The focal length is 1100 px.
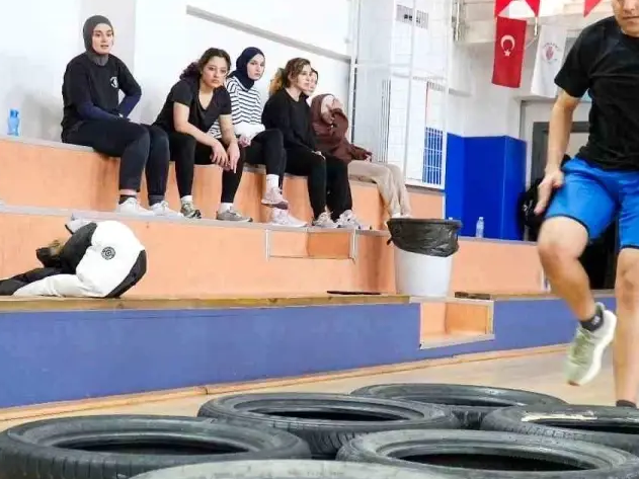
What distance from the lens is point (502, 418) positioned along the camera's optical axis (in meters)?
2.39

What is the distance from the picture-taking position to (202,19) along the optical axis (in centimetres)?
716

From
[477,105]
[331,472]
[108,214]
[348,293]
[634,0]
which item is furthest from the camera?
[477,105]

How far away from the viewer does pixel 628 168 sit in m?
2.91

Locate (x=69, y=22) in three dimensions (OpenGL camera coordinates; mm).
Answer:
(-1451, 1256, -6413)

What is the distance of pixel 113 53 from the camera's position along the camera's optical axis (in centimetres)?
643

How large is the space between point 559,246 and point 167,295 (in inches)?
79.7

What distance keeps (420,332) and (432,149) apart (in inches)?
142

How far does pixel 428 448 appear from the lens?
209cm

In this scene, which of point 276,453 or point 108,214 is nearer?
point 276,453

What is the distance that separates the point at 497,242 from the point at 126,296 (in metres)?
4.60

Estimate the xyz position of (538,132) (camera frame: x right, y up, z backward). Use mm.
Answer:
(2203, 1081, -11145)

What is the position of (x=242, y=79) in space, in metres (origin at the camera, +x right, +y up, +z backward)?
(-0.45, 0.93, -6.45)

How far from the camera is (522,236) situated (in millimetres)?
10901

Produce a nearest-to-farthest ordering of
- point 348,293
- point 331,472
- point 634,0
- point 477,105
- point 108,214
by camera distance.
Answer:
point 331,472, point 634,0, point 108,214, point 348,293, point 477,105

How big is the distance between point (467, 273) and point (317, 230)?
6.08ft

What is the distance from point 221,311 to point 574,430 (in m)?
2.17

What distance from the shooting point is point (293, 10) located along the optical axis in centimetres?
803

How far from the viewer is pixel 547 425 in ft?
7.83

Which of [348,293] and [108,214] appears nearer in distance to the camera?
[108,214]

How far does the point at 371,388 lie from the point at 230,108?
3401 mm

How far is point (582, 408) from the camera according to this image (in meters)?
2.57

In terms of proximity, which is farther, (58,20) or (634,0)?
(58,20)
